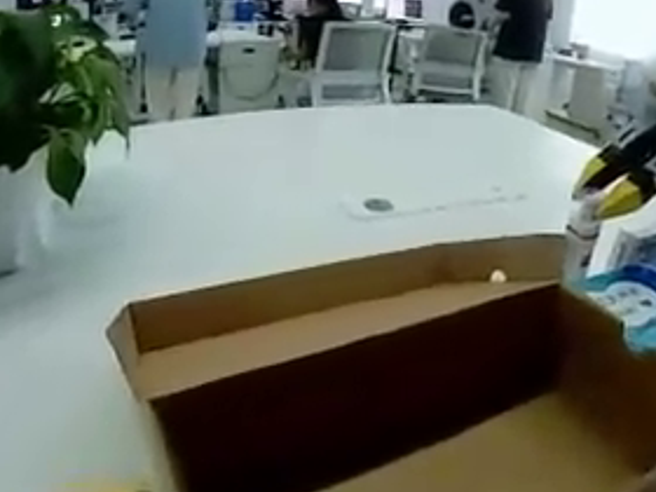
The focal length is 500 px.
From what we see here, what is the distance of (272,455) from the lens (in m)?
0.269

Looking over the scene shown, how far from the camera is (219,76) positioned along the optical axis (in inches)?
115.61

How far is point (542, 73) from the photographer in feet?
11.767

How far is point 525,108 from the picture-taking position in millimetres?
3574

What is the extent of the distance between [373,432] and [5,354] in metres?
0.335

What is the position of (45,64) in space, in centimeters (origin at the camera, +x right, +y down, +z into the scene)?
(-28.7, -18.0, 41.0)

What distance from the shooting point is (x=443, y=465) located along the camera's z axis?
0.290 metres

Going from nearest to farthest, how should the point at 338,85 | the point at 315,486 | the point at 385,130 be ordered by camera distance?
the point at 315,486, the point at 385,130, the point at 338,85

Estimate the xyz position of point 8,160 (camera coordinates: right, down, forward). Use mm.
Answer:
(-327, -89, 419)

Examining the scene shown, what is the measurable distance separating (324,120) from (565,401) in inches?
32.99

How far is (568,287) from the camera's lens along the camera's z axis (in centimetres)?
32.4

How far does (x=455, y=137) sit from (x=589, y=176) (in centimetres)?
59.3

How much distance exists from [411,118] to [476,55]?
2439 millimetres

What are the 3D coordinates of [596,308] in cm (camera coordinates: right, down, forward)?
(18.1, 4.1, 29.9)

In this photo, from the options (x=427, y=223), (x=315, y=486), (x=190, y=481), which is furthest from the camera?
(x=427, y=223)

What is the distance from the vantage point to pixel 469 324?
303 millimetres

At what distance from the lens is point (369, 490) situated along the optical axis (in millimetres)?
276

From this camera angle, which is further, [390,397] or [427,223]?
[427,223]

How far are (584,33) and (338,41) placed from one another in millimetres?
3579

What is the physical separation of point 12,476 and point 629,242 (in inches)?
24.41

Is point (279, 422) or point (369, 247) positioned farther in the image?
point (369, 247)

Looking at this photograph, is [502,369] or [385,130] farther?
[385,130]

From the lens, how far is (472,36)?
10.149 feet
